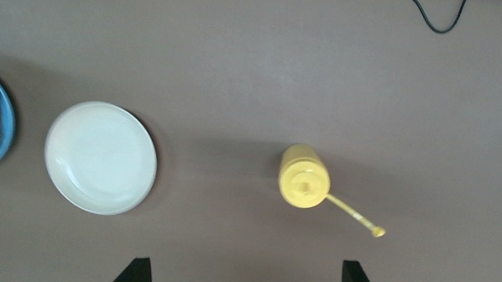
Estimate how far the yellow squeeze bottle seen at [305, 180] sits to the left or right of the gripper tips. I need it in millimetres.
56 mm to the right
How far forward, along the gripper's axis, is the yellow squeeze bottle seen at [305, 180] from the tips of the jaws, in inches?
about 9.6 in
